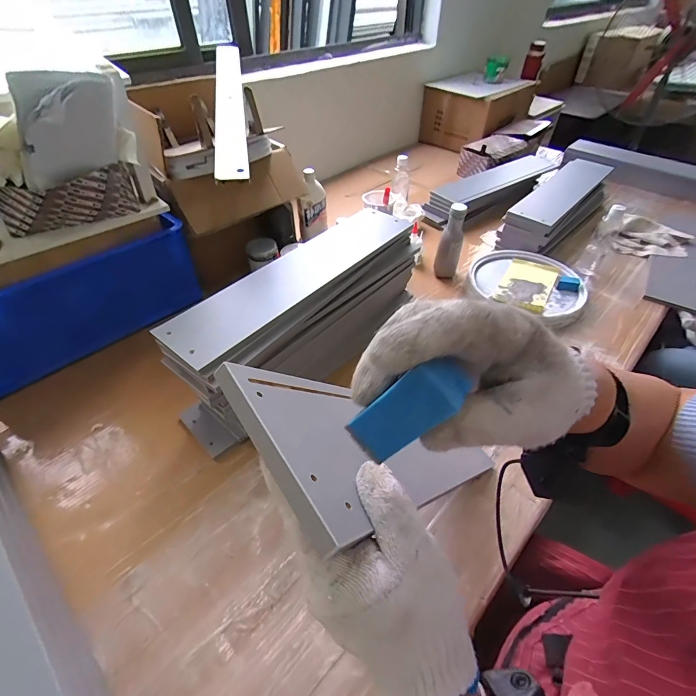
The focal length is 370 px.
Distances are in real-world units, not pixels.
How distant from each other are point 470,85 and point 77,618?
8.014 ft

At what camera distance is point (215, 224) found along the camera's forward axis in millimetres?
920

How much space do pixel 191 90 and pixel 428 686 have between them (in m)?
1.27

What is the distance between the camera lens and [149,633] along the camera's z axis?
1.631 feet

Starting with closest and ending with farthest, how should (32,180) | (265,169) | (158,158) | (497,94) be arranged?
(32,180), (158,158), (265,169), (497,94)

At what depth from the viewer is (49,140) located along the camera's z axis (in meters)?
0.61

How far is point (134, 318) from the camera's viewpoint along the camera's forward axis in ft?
2.90

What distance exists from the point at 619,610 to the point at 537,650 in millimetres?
172

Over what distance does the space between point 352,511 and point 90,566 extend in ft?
1.85

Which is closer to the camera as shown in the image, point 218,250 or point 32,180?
point 32,180

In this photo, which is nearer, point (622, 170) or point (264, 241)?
point (264, 241)

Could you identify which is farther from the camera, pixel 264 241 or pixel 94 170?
pixel 264 241

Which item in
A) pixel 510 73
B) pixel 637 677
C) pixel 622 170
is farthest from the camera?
pixel 510 73

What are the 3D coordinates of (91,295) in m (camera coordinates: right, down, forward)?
(-0.546, -0.112, 0.798)

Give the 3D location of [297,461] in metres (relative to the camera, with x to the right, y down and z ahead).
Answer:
(-0.028, 0.062, 0.204)

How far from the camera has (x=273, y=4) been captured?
6.840ft

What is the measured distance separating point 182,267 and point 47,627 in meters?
0.69

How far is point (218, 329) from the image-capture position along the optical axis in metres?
0.69

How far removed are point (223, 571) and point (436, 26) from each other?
238.1 cm

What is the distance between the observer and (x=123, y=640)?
490 millimetres

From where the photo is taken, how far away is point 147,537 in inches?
23.09

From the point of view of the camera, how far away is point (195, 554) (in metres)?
0.57

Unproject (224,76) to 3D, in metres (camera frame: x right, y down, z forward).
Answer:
(-0.343, -0.751, 1.038)
